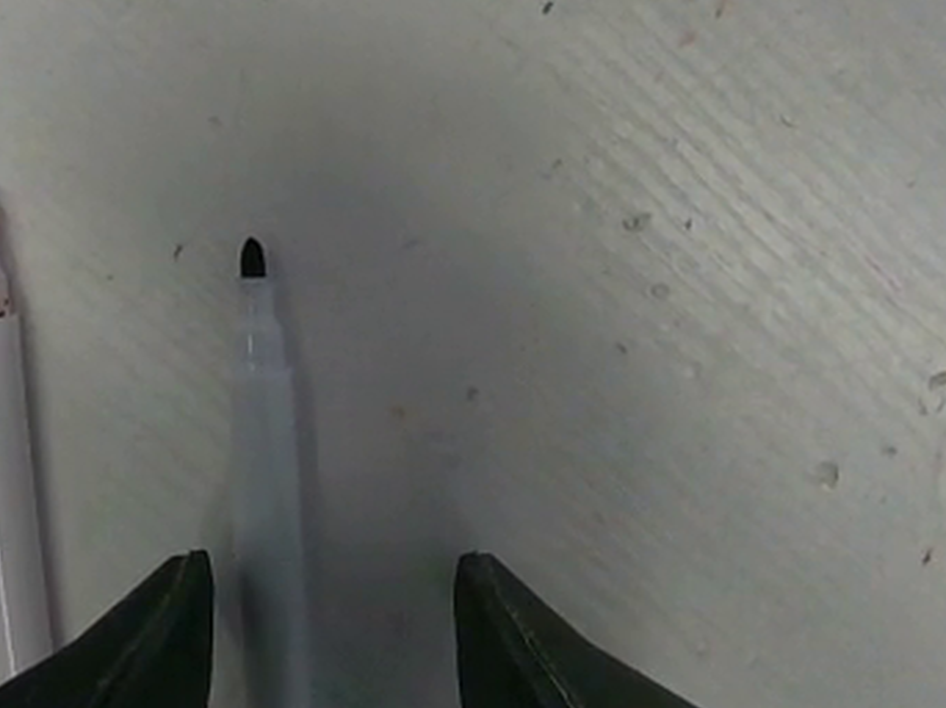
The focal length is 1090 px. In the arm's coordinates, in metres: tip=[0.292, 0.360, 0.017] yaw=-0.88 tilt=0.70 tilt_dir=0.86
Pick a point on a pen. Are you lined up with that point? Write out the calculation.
Pen: pixel (266, 438)
Going straight down, the gripper lands at: (334, 523)
Gap right in the image: about -0.009 m
Gap up in the image: about 0.013 m
Image right, in the arm's axes = (cos(yaw), sin(yaw)) = (cos(-0.88), sin(-0.88)) = (0.637, -0.771)
Image up, in the arm's axes = (-sin(yaw), cos(yaw)) = (0.771, 0.637)
Move = gap right * image right + gap up * image up = -0.009 * (0.637, -0.771) + 0.013 * (0.771, 0.637) = (0.004, 0.015) m
Target = tip + move = (0.292, 0.360) + (0.004, 0.015) = (0.296, 0.375) m
Distance to move = sqrt(0.004^2 + 0.015^2) = 0.016 m
Lined up (within 0.02 m)? 0.016 < 0.02, so yes
